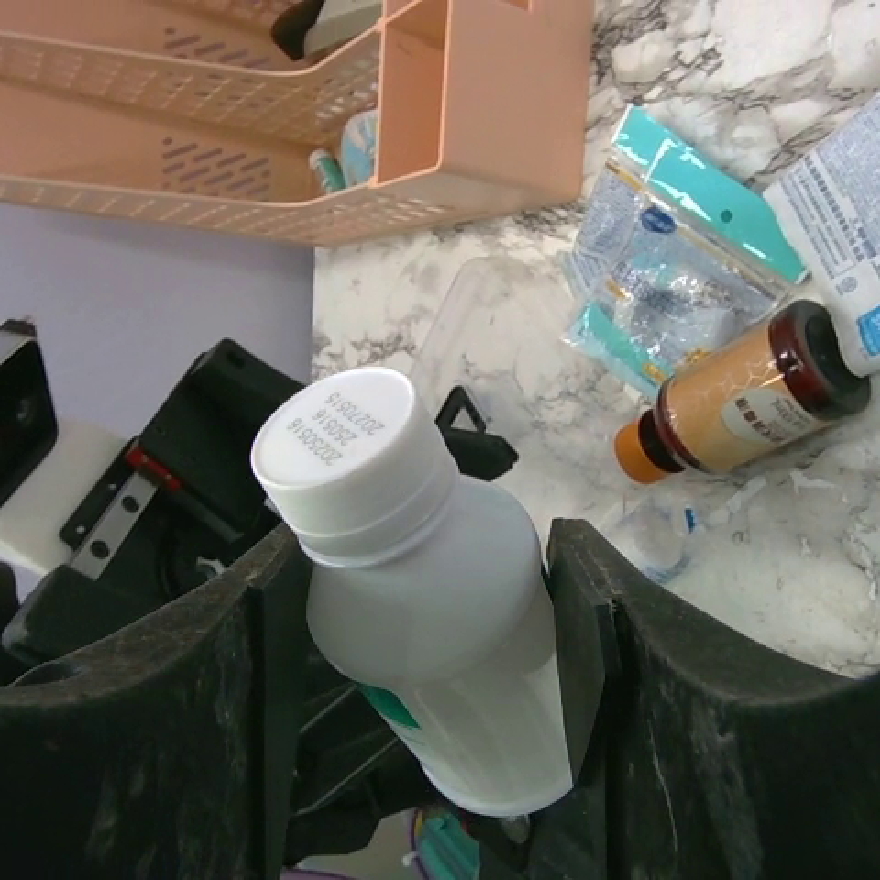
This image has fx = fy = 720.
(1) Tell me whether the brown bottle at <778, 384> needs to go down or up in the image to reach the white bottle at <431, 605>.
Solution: down
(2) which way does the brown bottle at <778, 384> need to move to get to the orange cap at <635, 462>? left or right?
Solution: left
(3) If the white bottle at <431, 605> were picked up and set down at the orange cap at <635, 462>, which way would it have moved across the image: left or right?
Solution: right
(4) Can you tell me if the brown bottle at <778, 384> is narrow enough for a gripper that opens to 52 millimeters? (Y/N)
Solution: Y
